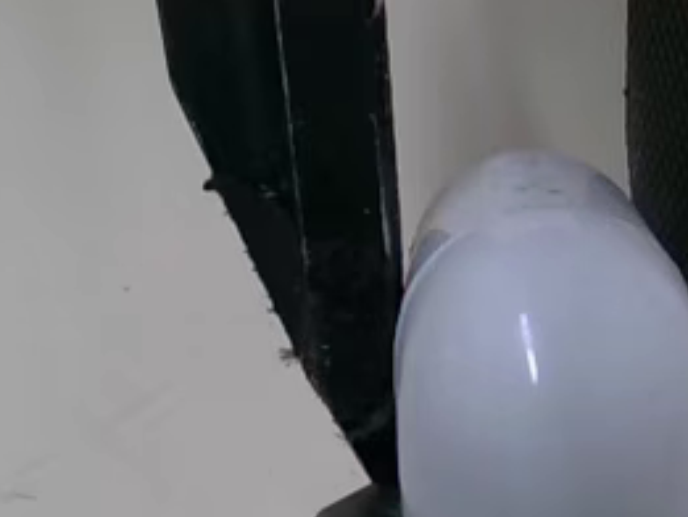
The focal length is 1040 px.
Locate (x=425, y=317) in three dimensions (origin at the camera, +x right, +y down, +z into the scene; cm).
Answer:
(0.5, 0.4, 6.8)

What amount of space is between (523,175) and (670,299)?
0.59 inches

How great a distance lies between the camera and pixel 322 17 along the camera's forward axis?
0.239ft

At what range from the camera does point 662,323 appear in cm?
6.4

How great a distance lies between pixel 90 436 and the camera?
17.0 cm

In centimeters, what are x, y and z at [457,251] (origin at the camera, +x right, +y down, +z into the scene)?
(0.8, 0.0, 6.9)

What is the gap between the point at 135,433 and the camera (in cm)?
16.9

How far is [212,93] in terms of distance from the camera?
0.244 ft

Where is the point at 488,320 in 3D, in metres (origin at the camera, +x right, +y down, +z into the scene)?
(0.009, 0.004, 0.064)

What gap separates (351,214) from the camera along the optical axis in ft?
0.250

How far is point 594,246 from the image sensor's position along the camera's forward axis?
66 mm

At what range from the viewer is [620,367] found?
6.2 cm

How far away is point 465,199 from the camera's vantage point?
0.076 m
